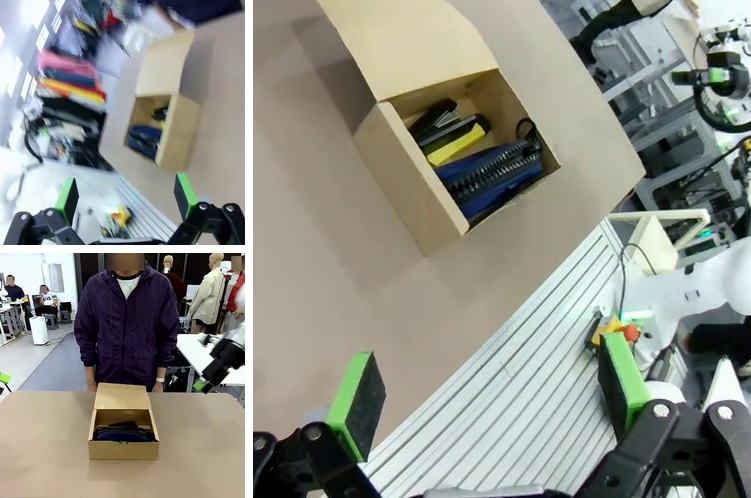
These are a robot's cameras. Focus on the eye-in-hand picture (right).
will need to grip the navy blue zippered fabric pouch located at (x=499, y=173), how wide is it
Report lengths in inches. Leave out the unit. 2.9
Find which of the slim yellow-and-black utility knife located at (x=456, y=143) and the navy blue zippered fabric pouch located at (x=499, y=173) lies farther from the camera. slim yellow-and-black utility knife
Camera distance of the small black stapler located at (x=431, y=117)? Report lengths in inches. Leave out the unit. 22.1
